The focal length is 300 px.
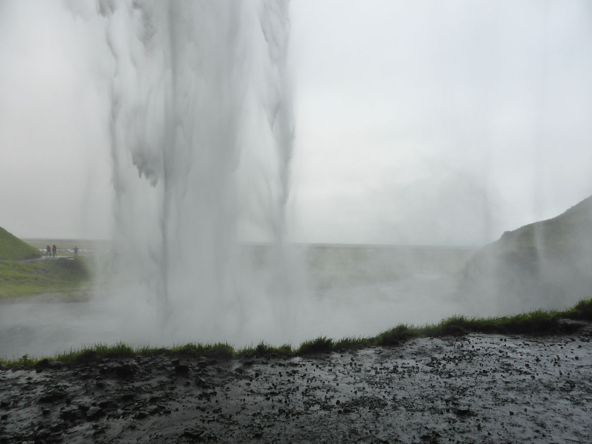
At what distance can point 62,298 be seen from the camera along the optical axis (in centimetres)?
2644

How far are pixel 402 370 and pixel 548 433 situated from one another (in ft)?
10.8

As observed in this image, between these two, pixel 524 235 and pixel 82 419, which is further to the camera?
pixel 524 235

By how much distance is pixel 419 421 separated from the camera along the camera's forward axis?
577 centimetres

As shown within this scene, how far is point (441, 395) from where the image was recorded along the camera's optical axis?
6793 millimetres

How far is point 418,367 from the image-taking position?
8.38 meters

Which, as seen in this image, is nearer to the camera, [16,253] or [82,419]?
[82,419]

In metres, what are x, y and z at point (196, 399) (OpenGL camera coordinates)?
(-2.17, -3.88, -6.62)

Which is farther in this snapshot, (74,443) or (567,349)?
(567,349)

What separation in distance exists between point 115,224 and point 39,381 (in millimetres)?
13369

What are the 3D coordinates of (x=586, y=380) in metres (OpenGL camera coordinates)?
(7.02, -3.82, -7.31)

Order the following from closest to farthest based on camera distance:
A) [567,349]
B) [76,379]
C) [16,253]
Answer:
[76,379] < [567,349] < [16,253]

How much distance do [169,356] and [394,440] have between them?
6.77 m

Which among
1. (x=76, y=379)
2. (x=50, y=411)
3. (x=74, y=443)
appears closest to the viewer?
(x=74, y=443)

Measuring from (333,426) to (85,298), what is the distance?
1132 inches

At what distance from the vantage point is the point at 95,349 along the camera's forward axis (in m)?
9.12

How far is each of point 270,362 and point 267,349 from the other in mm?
764

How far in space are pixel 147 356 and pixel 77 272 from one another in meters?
34.7

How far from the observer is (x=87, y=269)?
125 feet

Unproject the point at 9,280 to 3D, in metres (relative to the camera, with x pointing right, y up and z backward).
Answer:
(-27.40, -5.57, -28.95)

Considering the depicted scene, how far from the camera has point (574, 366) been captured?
319 inches

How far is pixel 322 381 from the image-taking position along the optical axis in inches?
299

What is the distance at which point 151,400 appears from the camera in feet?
21.4
